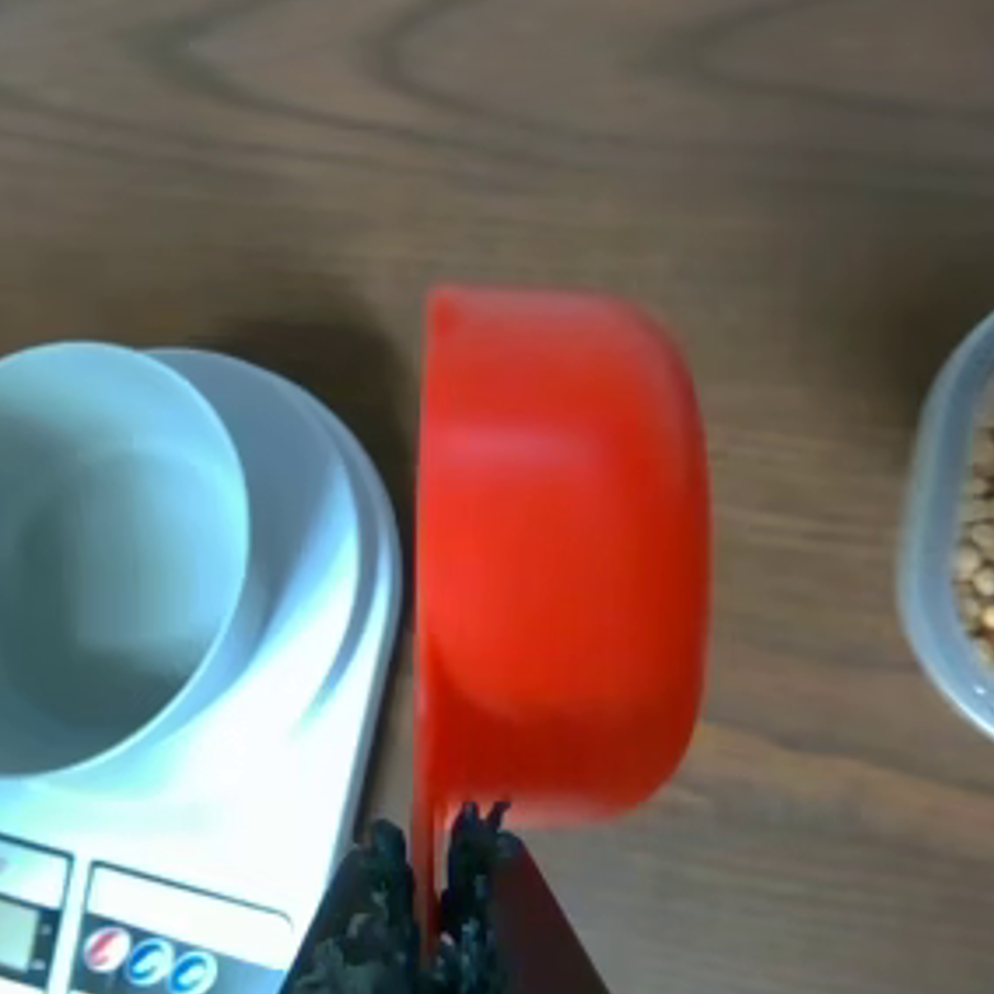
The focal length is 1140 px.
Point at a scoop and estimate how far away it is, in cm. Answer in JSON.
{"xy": [565, 453], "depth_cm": 10.5}
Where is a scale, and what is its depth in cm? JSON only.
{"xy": [89, 897], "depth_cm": 33.9}
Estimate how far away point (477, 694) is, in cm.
10.2
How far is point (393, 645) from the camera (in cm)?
35.3
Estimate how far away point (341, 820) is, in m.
0.324
